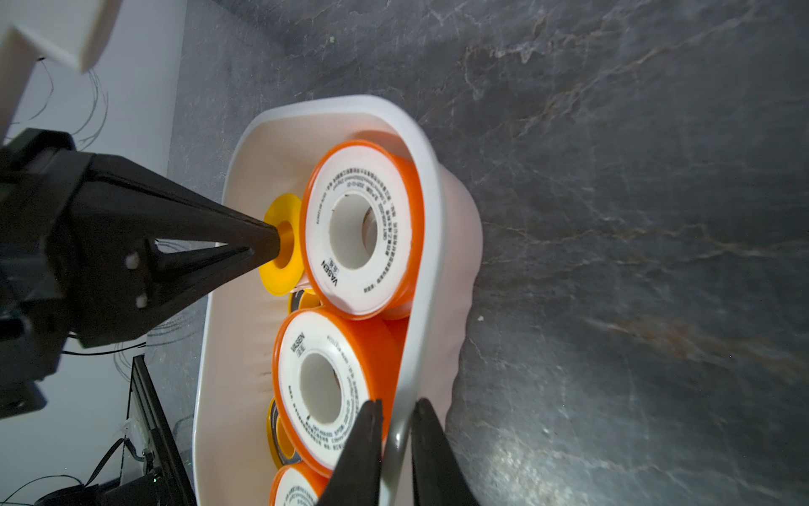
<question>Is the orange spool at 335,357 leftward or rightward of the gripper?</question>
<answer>left</answer>
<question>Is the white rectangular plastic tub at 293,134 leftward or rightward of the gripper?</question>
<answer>left</answer>
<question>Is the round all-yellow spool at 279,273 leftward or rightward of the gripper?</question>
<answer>left</answer>
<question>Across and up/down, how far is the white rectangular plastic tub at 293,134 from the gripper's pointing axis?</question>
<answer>5.6 cm left and 7.2 cm up</answer>
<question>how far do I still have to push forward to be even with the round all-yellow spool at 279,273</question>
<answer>8.4 cm</answer>
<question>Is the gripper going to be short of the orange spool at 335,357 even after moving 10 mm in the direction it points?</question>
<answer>yes</answer>
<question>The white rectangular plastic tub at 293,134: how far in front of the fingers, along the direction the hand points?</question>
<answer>9.9 cm</answer>
